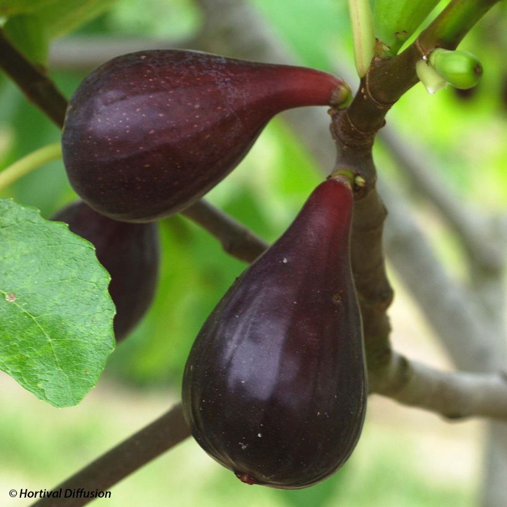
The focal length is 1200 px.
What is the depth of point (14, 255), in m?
0.320
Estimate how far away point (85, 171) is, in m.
0.334
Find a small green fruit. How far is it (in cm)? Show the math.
Location: (457, 67)
Opposite edges: (430, 54), (480, 78)
Span in the image = √((480 - 430)² + (78 - 54)²) = 55 px
Real span ≈ 1.3 cm
Depth = focal length · real span / span in the image = 1200 · 1.3 / 55 = 28.4 cm
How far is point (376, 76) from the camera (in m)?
0.303
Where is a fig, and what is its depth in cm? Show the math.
Location: (284, 356)
Opposite edges: (254, 482), (328, 180)
Span in the image = √((328 - 254)² + (482 - 180)²) = 311 px
Real span ≈ 8.1 cm
Depth = focal length · real span / span in the image = 1200 · 8.1 / 311 = 31.3 cm
